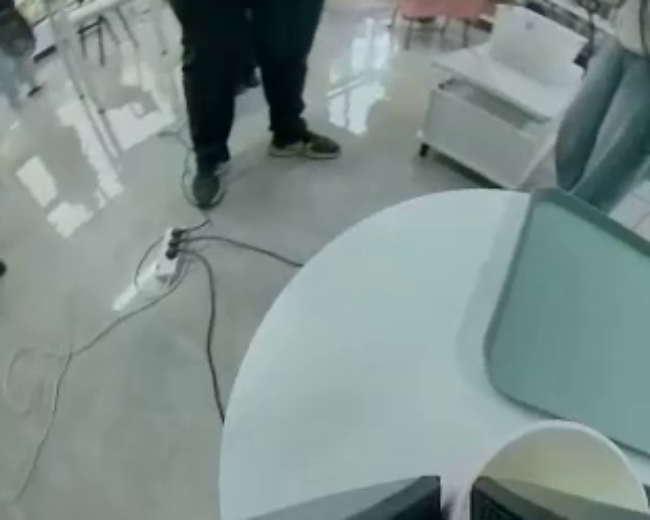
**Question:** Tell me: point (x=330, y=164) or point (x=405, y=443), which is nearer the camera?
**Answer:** Going with point (x=405, y=443).

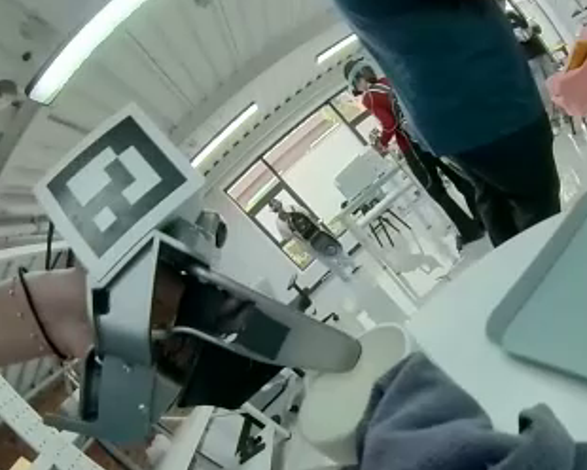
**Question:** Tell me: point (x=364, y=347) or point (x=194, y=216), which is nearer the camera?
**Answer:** Going with point (x=364, y=347).

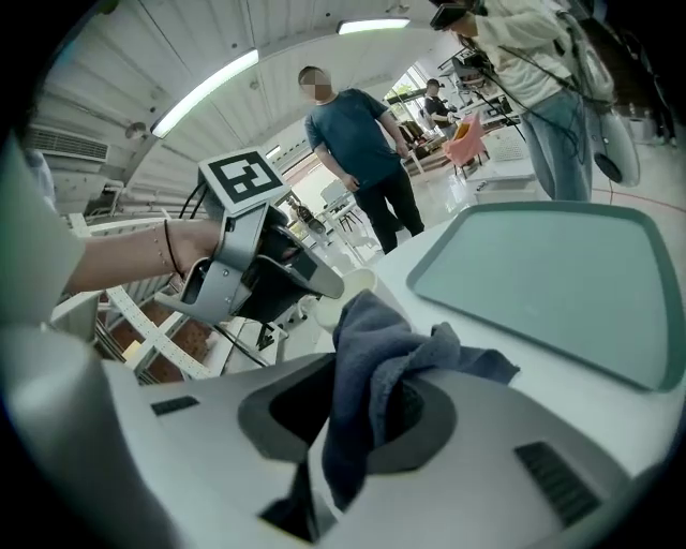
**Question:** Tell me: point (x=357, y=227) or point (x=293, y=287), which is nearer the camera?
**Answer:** Going with point (x=293, y=287).

